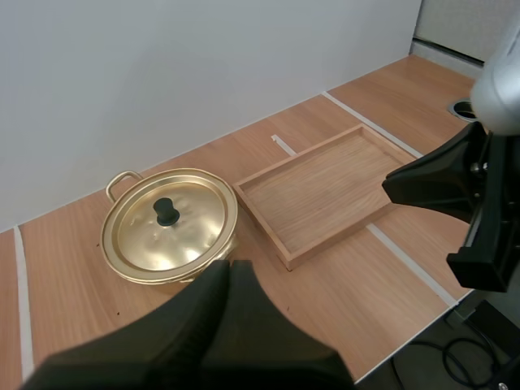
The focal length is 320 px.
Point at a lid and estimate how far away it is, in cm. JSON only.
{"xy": [171, 225], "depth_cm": 37.6}
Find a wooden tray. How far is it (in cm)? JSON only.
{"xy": [311, 199], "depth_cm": 47.2}
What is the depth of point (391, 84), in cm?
67.3
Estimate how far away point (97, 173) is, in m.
0.52
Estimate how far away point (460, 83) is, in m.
0.65
